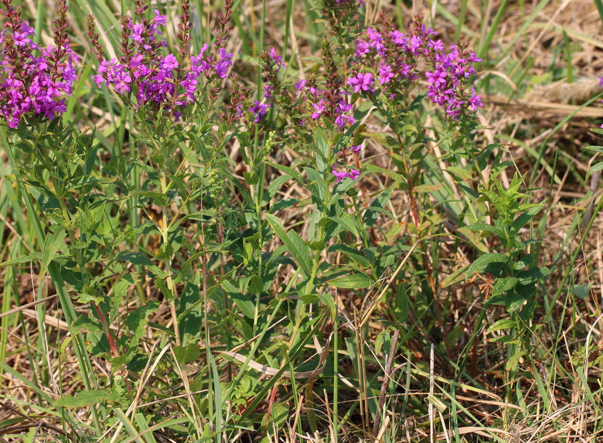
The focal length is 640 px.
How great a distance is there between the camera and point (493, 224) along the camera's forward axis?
258cm

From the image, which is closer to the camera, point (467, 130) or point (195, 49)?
point (467, 130)

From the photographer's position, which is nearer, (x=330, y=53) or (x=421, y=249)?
(x=330, y=53)

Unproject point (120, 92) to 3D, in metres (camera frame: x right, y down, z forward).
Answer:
(-0.63, -0.45, 2.22)

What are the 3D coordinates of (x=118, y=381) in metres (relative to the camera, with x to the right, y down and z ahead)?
(-0.68, 0.59, 2.39)

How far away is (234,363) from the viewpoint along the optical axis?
254cm

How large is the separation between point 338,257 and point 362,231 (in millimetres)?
739

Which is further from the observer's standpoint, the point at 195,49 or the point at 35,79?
the point at 195,49

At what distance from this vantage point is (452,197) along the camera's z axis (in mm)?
3467

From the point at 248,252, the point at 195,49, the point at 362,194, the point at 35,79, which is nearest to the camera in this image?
the point at 35,79

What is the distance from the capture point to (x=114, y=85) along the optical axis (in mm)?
2198

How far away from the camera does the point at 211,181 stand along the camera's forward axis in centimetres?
232

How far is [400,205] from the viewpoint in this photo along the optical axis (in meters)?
3.75

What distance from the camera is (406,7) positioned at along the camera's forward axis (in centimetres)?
520

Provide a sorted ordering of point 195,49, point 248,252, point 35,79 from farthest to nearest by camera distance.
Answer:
1. point 195,49
2. point 248,252
3. point 35,79

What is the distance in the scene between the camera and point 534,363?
8.89 feet

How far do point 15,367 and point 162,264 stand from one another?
935 mm

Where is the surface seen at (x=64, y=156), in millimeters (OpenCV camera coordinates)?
(-795, -218, 2160)

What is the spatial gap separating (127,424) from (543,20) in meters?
4.45

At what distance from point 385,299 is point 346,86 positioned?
0.91 m

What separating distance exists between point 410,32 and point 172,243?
133cm

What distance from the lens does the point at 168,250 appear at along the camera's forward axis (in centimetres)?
231

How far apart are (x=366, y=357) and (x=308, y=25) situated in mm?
2721
